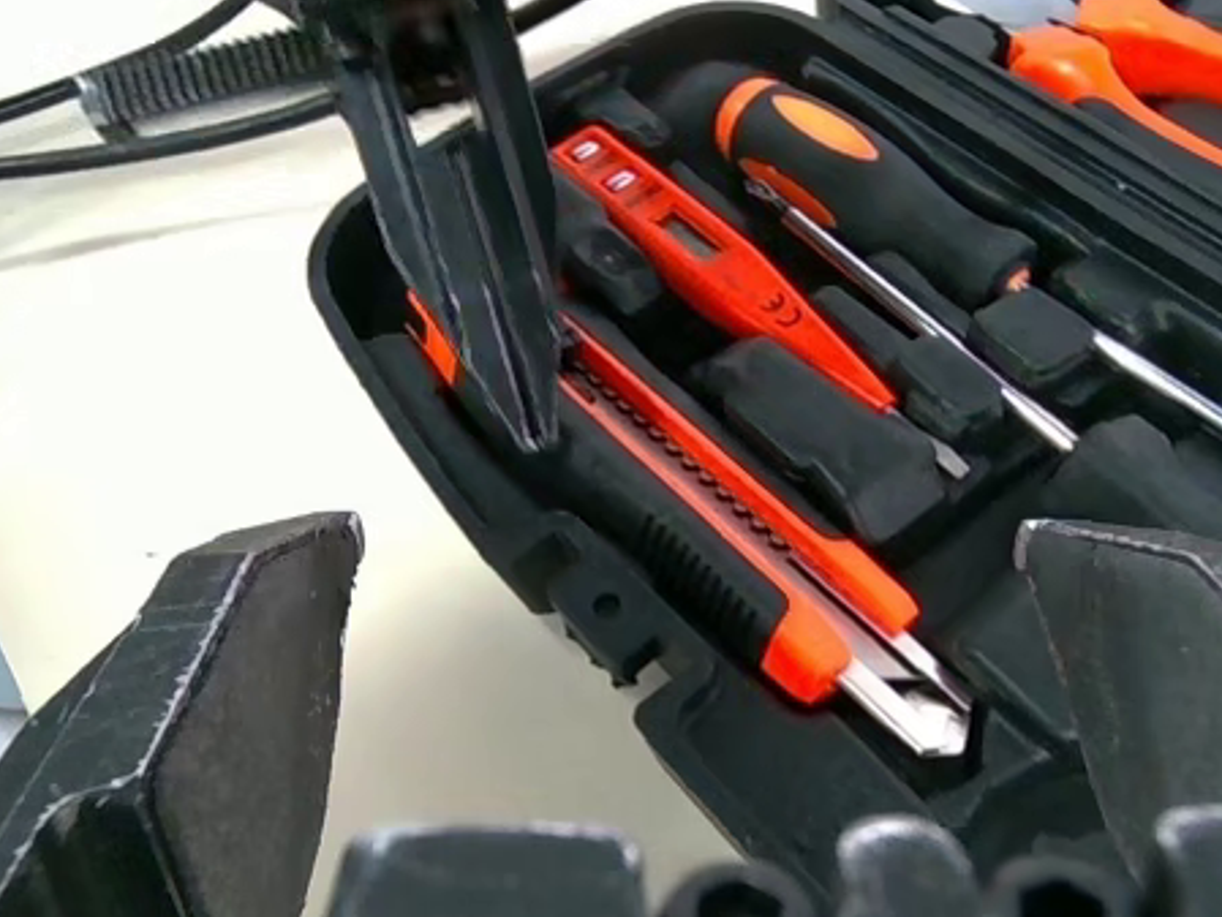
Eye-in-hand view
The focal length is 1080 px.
Prompt: How far is it from the utility knife over to the small tester screwdriver at (700, 262)?
Response: about 2.6 inches

Prompt: How much is the width of the small tester screwdriver at (700, 262)?
Response: about 0.7 inches

Prompt: How far from the camera would you say the long screwdriver at (907, 210) is?
Response: about 8.9 inches

